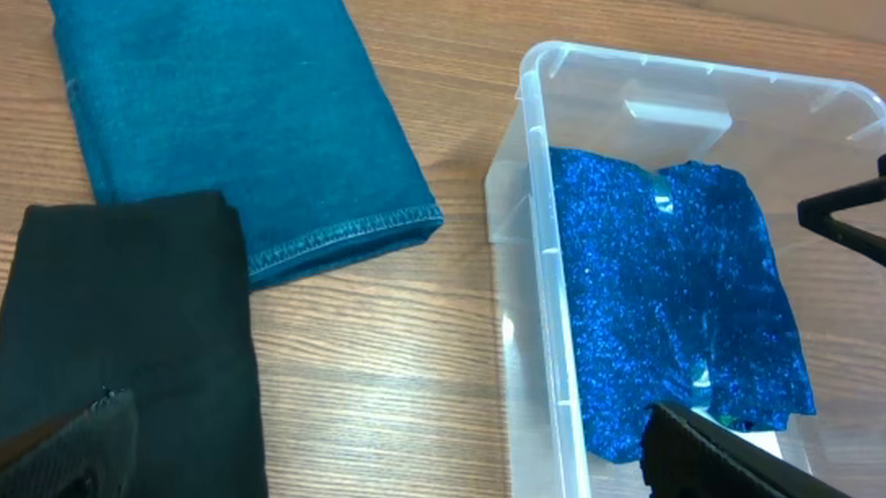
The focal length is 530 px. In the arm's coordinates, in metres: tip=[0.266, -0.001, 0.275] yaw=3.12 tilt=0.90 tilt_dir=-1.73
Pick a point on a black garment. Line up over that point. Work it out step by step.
Black garment: at (126, 313)
Where the gripper would land: (312, 458)
Gap right in the image ≈ -0.115 m
Gap up in the image ≈ 0.074 m
Image right, in the arm's axes = (cos(yaw), sin(yaw)) = (cos(3.12), sin(3.12)) = (-1.000, 0.022)
Image up, in the arm's axes = (-sin(yaw), cos(yaw)) = (-0.022, -1.000)
Move = gap right × image right + gap up × image up = -0.115 × (-1.000, 0.022) + 0.074 × (-0.022, -1.000) = (0.113, -0.077) m
Goal = tip + move = (0.266, -0.001) + (0.113, -0.077) = (0.379, -0.078) m
Length of the move = √(0.113² + (-0.077)²) = 0.137 m
Lined up before the move (within 0.02 m)? 0.137 ≥ 0.02, so no
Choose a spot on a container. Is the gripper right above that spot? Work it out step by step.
Container: at (650, 109)
Where the gripper would land: (312, 458)
Gap right in the image ≈ 0.229 m
Gap up in the image ≈ 0.239 m
Image right, in the arm's axes = (cos(yaw), sin(yaw)) = (cos(3.12), sin(3.12)) = (-1.000, 0.022)
Image up, in the arm's axes = (-sin(yaw), cos(yaw)) = (-0.022, -1.000)
Move = gap right × image right + gap up × image up = 0.229 × (-1.000, 0.022) + 0.239 × (-0.022, -1.000) = (-0.234, -0.234) m
Goal = tip + move = (0.266, -0.001) + (-0.234, -0.234) = (0.032, -0.235) m
Length of the move = √((-0.234)² + (-0.234)²) = 0.331 m
Lined up (within 0.02 m)? 0.331 ≥ 0.02, so no
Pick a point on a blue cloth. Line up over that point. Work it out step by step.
Blue cloth: at (230, 103)
Where the gripper would land: (312, 458)
Gap right in the image ≈ -0.079 m
Gap up in the image ≈ 0.238 m
Image right, in the arm's axes = (cos(yaw), sin(yaw)) = (cos(3.12), sin(3.12)) = (-1.000, 0.022)
Image up, in the arm's axes = (-sin(yaw), cos(yaw)) = (-0.022, -1.000)
Move = gap right × image right + gap up × image up = -0.079 × (-1.000, 0.022) + 0.238 × (-0.022, -1.000) = (0.074, -0.240) m
Goal = tip + move = (0.266, -0.001) + (0.074, -0.240) = (0.340, -0.241) m
Length of the move = √(0.074² + (-0.240)²) = 0.251 m
Lined up before the move (within 0.02 m)? 0.251 ≥ 0.02, so no
